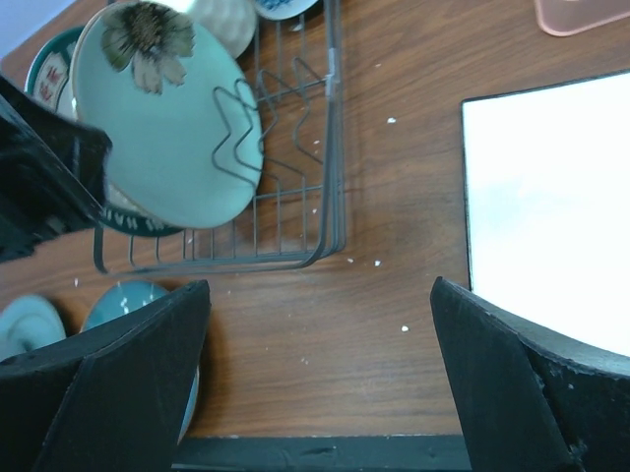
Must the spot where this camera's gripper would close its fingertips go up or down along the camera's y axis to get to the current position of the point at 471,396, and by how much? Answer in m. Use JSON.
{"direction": "down", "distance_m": 0.027}

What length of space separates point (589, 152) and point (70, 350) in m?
0.315

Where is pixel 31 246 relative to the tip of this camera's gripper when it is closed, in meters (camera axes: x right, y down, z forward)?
(-0.141, -0.016, 0.037)

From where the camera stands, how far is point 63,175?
17.9 cm

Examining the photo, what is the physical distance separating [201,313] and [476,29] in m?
0.350

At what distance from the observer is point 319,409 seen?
0.374m

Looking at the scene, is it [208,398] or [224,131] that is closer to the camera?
[224,131]

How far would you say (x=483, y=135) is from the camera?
0.970 ft

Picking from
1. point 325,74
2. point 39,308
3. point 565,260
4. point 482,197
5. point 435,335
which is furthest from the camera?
point 39,308

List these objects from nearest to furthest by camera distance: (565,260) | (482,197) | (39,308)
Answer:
1. (565,260)
2. (482,197)
3. (39,308)

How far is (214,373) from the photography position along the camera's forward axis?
0.437 meters

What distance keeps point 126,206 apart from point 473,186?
0.298m

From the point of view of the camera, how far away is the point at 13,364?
7.1cm

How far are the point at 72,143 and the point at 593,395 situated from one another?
0.248m

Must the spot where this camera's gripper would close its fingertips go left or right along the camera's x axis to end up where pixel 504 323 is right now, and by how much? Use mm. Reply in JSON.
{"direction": "right", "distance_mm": 47}

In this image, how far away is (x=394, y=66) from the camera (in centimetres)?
37.8

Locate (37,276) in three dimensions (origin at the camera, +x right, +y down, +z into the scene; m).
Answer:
(-0.461, 0.056, 0.618)

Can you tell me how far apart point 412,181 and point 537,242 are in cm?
12.2

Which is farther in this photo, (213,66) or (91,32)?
(213,66)

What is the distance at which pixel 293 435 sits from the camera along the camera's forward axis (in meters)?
0.384

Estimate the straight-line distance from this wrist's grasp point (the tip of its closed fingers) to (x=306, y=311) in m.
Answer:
0.249

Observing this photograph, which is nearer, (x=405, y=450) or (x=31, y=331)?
(x=405, y=450)

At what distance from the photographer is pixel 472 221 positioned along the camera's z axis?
0.972ft

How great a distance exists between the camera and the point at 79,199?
18.6 cm

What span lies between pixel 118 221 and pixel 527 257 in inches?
13.37

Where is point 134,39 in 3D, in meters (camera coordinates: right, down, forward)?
(-0.155, -0.166, 0.315)

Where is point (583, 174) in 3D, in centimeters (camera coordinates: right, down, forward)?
(18.2, -4.7, 26.8)
